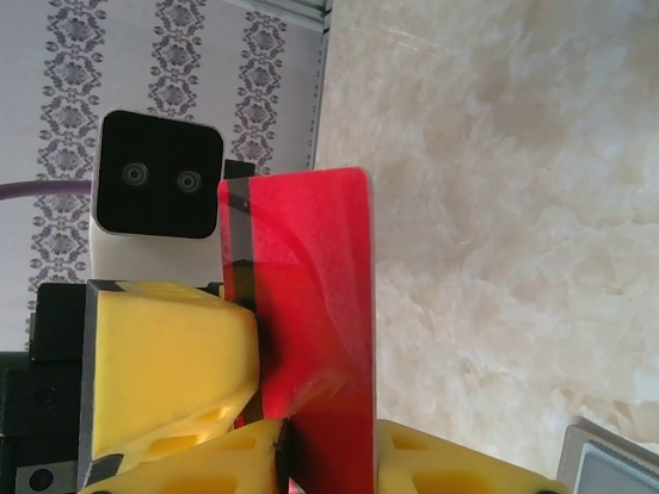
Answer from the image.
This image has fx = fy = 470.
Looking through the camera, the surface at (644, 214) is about 11.0 inches away.
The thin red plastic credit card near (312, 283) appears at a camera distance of 3.1 inches.
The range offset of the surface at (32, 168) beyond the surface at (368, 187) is 22.6 inches.
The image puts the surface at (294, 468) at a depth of 3.4 inches.
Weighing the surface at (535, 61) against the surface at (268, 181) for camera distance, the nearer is the surface at (268, 181).
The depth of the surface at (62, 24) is 25.4 inches.
